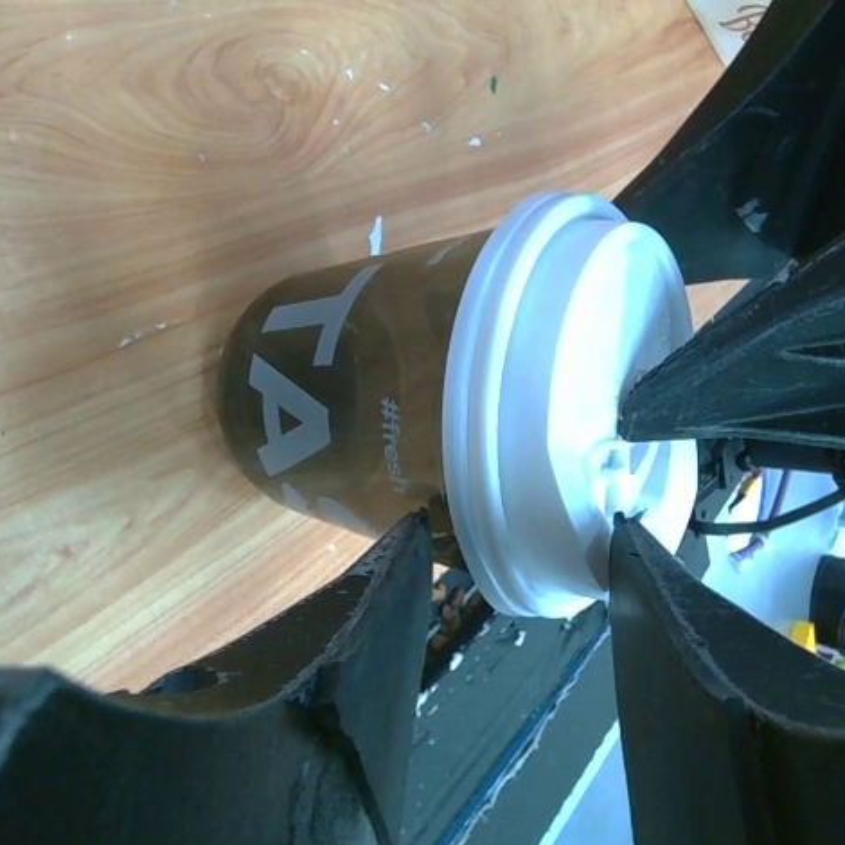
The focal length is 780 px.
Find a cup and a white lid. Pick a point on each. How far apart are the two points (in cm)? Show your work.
Cup: pixel (430, 364), depth ≈ 14.8 cm
White lid: pixel (572, 319), depth ≈ 13.8 cm
Difference across the image ≈ 2.7 cm
Depth difference = 14.8 - 13.8 = 1.0 cm
Total distance = sqrt(difference across the image^2 + depth difference^2) = sqrt(2.7^2 + 1.0^2) = 2.9 cm
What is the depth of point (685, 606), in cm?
9.9
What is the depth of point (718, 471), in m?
0.47
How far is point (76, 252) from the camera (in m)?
0.17
